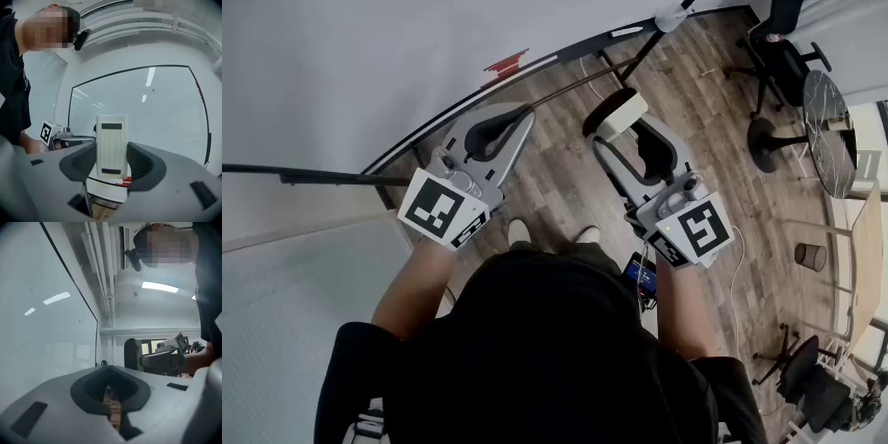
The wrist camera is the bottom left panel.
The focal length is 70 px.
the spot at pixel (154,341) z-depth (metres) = 2.769
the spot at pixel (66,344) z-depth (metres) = 0.324
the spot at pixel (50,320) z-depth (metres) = 0.216
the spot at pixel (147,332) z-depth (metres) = 2.338
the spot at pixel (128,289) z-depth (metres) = 2.113
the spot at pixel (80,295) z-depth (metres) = 0.475
